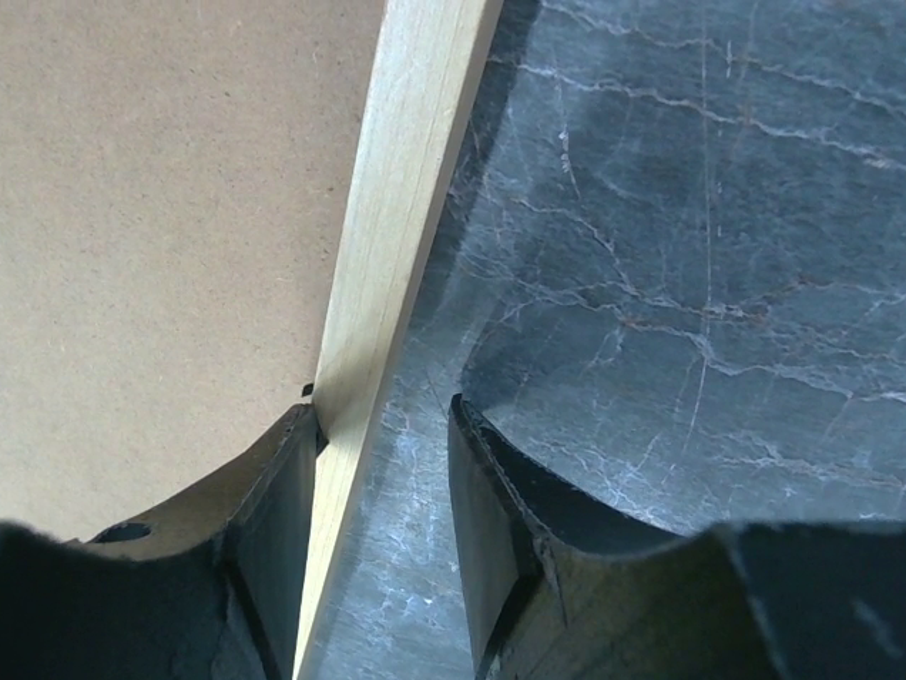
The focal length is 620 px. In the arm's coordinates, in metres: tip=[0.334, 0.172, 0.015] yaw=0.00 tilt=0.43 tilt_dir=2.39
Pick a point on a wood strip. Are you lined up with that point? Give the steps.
Wood strip: pixel (435, 34)
Spot straight below the gripper: (385, 407)
Offset right in the picture: about 0.009 m
Offset up in the picture: about 0.083 m
Picture right, in the arm's axes = (cos(yaw), sin(yaw)) = (cos(0.00), sin(0.00)) = (1.000, 0.000)
Picture up, in the arm's axes = (-sin(yaw), cos(yaw)) = (0.000, 1.000)
Move = offset right * picture right + offset up * picture up = 0.009 * (1.000, 0.000) + 0.083 * (0.000, 1.000) = (0.009, 0.083) m
New position = tip + move = (0.334, 0.172) + (0.009, 0.083) = (0.343, 0.255) m
Length of the move = sqrt(0.009^2 + 0.083^2) = 0.083 m
Lined up (within 0.02 m)? 0.083 >= 0.02, so no
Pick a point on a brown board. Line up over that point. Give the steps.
Brown board: pixel (70, 163)
Spot straight below the gripper: (385, 407)
Offset right in the picture: about -0.078 m
Offset up in the picture: about 0.052 m
Picture right, in the arm's axes = (cos(yaw), sin(yaw)) = (cos(0.00), sin(0.00)) = (1.000, 0.000)
Picture up, in the arm's axes = (-sin(yaw), cos(yaw)) = (0.000, 1.000)
Move = offset right * picture right + offset up * picture up = -0.078 * (1.000, 0.000) + 0.052 * (0.000, 1.000) = (-0.078, 0.052) m
New position = tip + move = (0.334, 0.172) + (-0.078, 0.052) = (0.256, 0.224) m
Length of the move = sqrt((-0.078)^2 + 0.052^2) = 0.094 m
Already lined up (within 0.02 m)? 0.094 >= 0.02, so no
